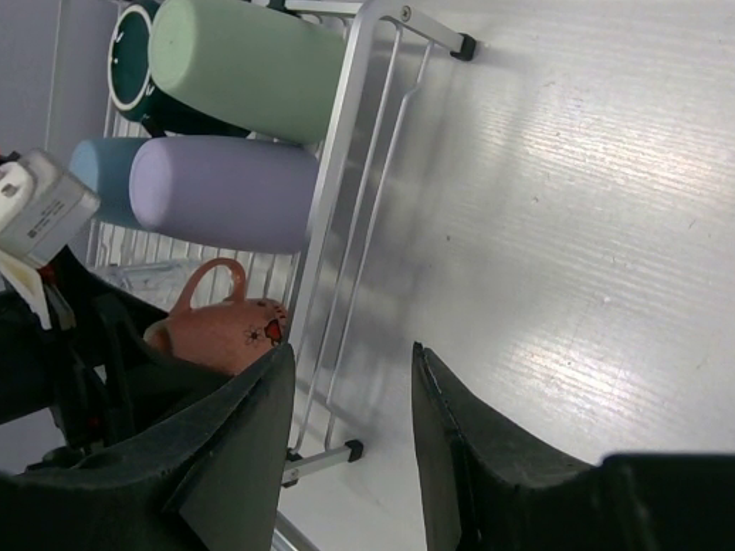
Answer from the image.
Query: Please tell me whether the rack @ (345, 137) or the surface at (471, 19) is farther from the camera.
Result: the surface at (471, 19)
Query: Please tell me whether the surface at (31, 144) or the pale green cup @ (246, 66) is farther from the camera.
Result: the surface at (31, 144)
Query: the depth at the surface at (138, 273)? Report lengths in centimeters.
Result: 41.3 cm
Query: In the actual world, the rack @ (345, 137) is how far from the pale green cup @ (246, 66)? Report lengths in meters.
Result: 0.069 m
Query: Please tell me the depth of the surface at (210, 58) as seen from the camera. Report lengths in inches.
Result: 11.7 in
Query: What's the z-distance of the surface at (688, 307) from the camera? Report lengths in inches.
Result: 10.9 in
